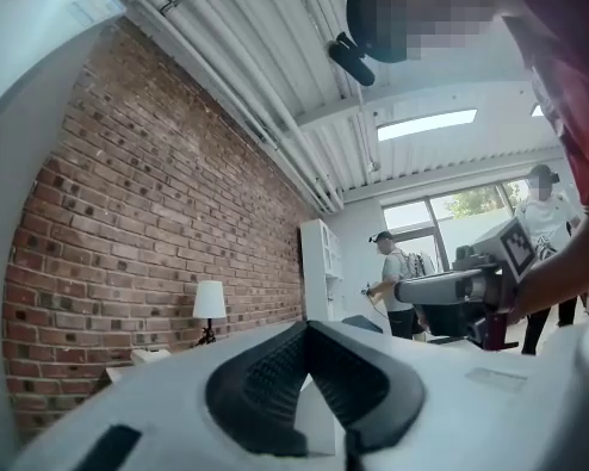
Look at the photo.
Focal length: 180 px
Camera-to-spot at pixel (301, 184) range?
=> Approximately 260.4cm
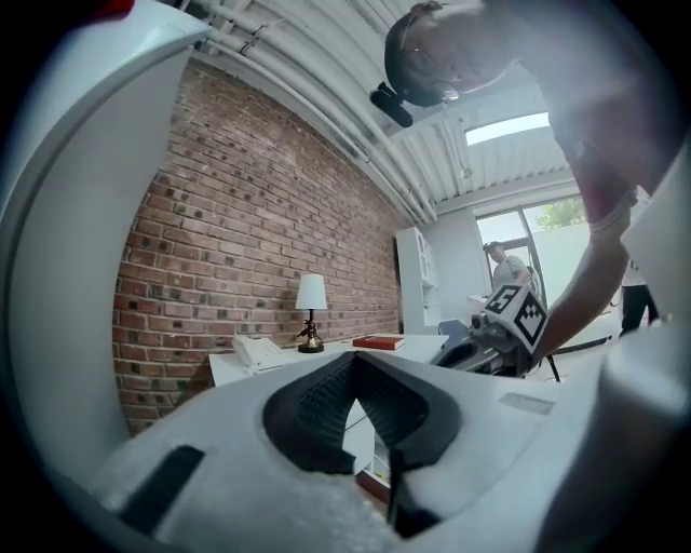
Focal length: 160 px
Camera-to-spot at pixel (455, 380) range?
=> Approximately 6.1cm
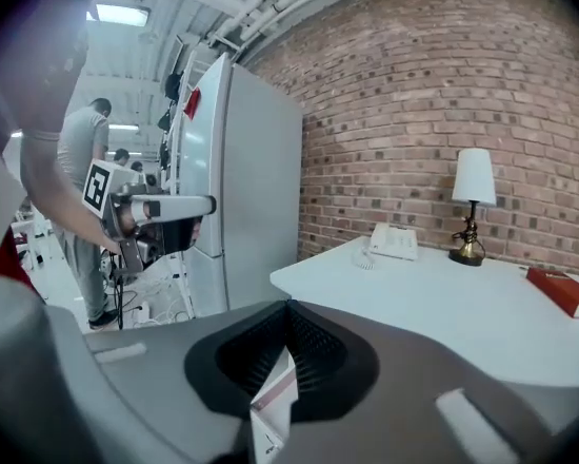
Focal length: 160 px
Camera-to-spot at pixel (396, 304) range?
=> Approximately 24.6cm
